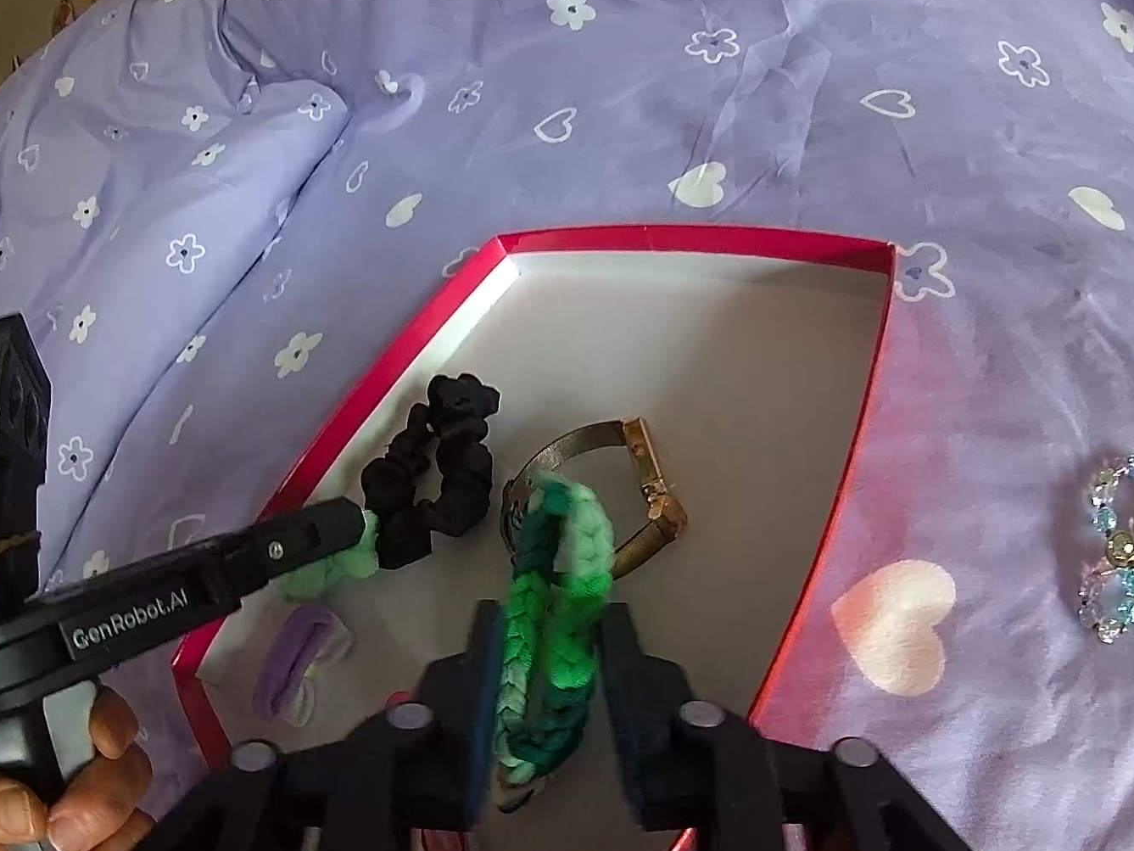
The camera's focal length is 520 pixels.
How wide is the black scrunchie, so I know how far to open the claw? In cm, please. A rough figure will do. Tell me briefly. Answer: Close to 8 cm.
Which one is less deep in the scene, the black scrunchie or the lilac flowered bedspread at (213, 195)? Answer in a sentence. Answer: The nearer one is the black scrunchie.
